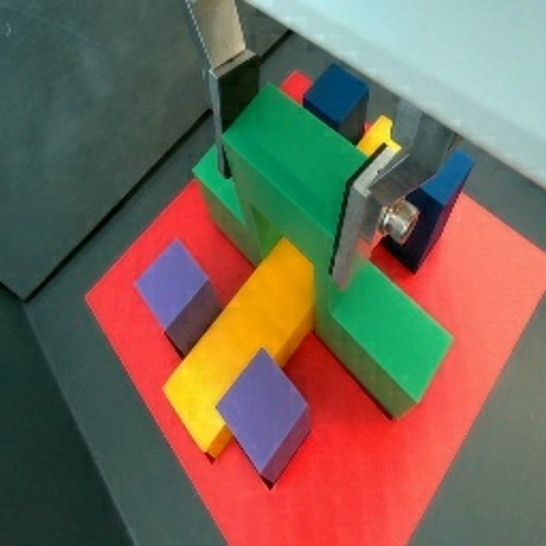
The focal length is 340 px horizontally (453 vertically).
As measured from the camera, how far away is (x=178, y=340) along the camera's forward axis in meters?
0.18

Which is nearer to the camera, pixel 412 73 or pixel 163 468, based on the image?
pixel 412 73

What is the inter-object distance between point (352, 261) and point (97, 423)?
0.776ft

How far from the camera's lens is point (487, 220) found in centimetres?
22.6

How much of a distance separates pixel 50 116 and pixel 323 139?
0.28 m

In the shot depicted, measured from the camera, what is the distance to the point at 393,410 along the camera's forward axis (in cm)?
18.3

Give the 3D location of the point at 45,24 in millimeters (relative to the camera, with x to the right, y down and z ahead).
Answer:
(-198, -169, 296)

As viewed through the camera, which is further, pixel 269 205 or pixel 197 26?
pixel 269 205

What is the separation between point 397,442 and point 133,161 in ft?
1.00

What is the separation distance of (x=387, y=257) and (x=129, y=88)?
276 mm

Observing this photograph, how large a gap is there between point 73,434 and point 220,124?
22.1cm

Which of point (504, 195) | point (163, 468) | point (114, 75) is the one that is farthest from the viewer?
point (114, 75)

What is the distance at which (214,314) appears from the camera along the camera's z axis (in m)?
0.20

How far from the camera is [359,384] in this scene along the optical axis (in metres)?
0.20

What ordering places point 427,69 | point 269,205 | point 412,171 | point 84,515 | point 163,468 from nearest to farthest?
point 427,69
point 412,171
point 269,205
point 84,515
point 163,468

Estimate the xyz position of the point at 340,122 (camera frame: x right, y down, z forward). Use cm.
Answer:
(4.5, -6.9, 20.1)

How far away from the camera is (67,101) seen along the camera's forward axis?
0.31 m

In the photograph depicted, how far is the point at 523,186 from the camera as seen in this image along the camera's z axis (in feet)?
0.96

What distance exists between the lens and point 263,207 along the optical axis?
6.51 inches

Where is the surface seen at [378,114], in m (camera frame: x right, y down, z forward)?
(0.116, -0.125, 0.344)

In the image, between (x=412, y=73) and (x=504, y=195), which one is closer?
(x=412, y=73)

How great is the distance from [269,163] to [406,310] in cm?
9.2

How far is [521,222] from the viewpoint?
0.28 metres
